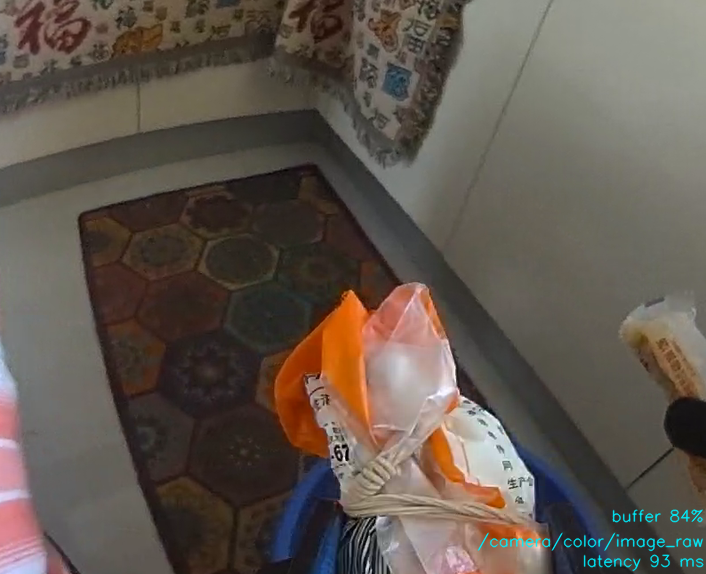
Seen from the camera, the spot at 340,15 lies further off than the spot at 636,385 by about eleven inches.
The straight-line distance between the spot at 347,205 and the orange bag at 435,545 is thirty-eight inches.
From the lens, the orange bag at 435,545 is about four inches away.
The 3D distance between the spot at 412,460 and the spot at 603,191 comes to twenty inches.
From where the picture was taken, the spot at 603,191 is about twenty-one inches away.
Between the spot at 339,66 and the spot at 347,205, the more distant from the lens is the spot at 347,205.
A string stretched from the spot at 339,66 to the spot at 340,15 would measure four inches.
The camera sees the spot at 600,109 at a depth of twenty inches.
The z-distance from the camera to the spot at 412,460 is four inches.
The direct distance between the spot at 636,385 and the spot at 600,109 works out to twelve inches.
